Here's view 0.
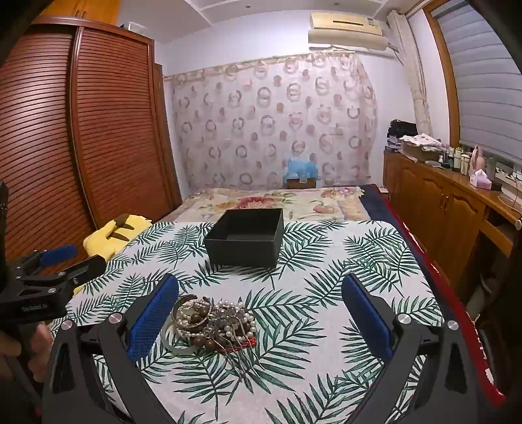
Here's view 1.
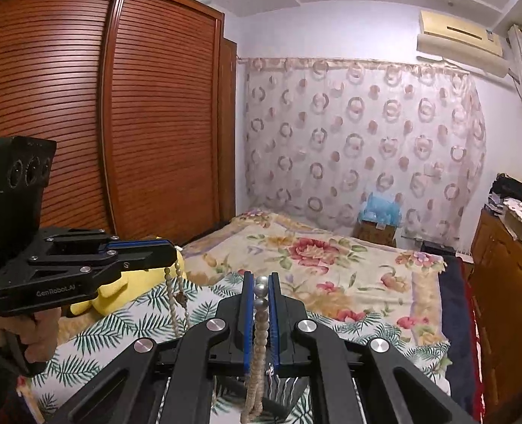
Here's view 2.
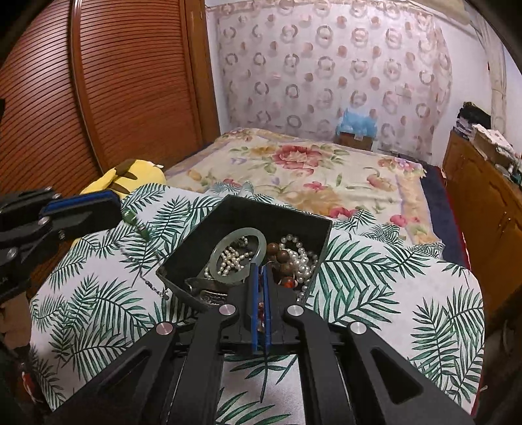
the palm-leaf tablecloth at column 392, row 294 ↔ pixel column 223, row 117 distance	240 cm
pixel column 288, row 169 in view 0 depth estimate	217 cm
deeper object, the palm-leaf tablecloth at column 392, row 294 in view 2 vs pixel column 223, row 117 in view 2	pixel column 223, row 117 in view 2
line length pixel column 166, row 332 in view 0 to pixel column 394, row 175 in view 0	221 cm
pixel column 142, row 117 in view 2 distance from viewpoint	79 cm
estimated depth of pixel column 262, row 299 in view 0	28 cm
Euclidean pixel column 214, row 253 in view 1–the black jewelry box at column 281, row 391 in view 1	90 cm
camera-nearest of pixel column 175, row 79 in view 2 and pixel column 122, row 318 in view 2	pixel column 122, row 318 in view 2
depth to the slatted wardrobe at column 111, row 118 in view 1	75 cm
